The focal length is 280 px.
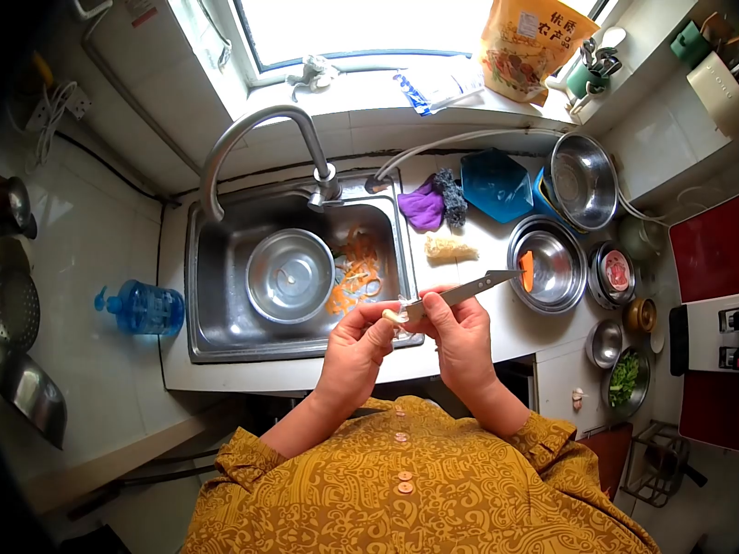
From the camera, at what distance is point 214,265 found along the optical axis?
0.784 meters

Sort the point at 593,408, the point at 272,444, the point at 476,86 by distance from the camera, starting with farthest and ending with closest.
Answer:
the point at 593,408 → the point at 476,86 → the point at 272,444

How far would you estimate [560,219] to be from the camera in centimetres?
57.7

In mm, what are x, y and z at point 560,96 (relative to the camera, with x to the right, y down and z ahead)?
(514, -513, 532)

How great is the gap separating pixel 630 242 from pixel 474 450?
0.832 m

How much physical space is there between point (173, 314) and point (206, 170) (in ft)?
1.646

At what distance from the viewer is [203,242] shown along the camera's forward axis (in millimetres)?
736

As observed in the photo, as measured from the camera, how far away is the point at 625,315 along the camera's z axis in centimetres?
59.2

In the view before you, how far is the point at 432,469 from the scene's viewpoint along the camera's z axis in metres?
0.208

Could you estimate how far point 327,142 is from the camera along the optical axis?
614 millimetres

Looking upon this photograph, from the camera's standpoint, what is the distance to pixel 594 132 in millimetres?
513

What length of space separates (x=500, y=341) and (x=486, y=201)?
13.53 inches

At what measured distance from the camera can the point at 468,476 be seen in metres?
0.189

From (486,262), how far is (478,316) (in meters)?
0.390

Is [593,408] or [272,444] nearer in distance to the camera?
[272,444]

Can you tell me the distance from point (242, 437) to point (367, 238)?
24.43 inches

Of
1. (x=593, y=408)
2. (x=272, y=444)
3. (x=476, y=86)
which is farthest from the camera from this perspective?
(x=593, y=408)

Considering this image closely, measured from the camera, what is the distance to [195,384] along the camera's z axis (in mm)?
592

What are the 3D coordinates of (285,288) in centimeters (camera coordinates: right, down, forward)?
(-23.8, 3.2, 77.7)

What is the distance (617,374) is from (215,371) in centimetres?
107.4

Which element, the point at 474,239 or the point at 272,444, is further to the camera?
the point at 474,239

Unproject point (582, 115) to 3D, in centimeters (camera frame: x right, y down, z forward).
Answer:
(55.7, -44.6, 50.9)
